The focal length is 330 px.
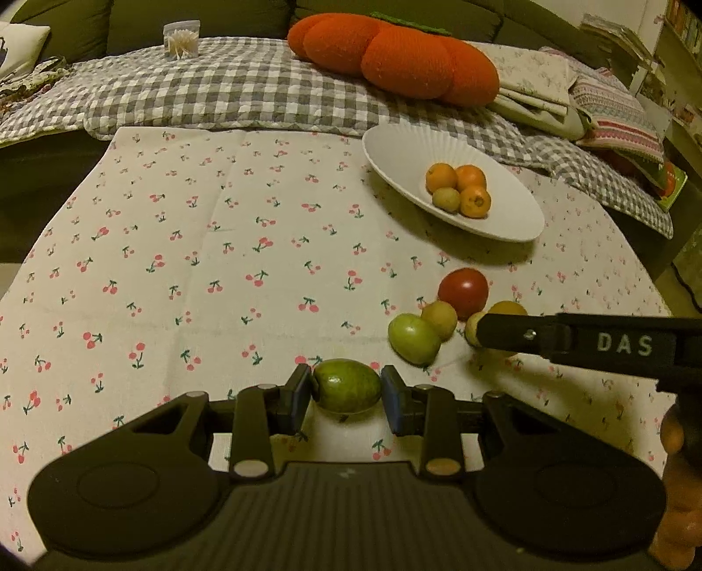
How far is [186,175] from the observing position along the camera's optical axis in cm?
30.1

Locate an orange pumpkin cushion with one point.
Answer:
[395,57]

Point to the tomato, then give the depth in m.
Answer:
(462,291), 0.226 m

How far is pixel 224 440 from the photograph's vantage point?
0.154 metres

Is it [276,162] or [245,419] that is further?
[276,162]

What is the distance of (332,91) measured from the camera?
38.9cm

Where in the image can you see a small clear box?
(180, 39)

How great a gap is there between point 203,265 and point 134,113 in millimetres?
308

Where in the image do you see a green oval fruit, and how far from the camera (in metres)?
(347, 385), 0.140 metres

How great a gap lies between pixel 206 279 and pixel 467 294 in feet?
0.622

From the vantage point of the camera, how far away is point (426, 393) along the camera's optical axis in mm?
106

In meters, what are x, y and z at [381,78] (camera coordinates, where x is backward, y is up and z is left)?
(-0.371, 0.292, -0.046)

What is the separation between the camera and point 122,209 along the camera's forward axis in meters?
0.252

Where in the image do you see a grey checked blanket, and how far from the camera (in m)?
(219, 92), 0.350 m

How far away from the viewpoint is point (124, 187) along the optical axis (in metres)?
0.273

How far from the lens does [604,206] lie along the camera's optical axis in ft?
1.671

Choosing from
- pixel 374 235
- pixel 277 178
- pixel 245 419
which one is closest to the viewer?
pixel 245 419

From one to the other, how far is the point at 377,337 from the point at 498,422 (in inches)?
5.69

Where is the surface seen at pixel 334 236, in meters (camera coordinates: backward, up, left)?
(-0.278, 0.050, 0.010)

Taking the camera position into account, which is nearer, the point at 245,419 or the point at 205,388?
the point at 245,419

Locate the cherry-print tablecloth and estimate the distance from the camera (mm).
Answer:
[219, 263], 235 mm

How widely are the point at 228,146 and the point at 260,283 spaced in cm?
22.3

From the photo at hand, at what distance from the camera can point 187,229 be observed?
25.1 centimetres
